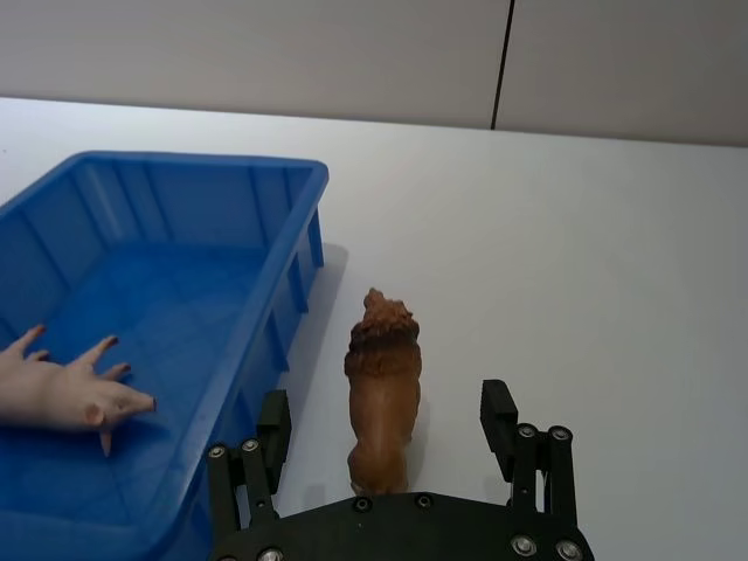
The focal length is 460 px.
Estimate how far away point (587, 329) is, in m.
0.283
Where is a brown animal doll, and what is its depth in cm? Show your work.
Position in the image: (382, 392)
Endpoints: (350, 391), (420, 391)
Span in pixels = 420 - 350 = 70 px
True span ~ 3.0 cm
Depth = focal length * true span / span in pixels = 460 * 3.0 / 70 = 19.7 cm
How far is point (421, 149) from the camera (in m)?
0.471
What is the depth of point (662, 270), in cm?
32.2
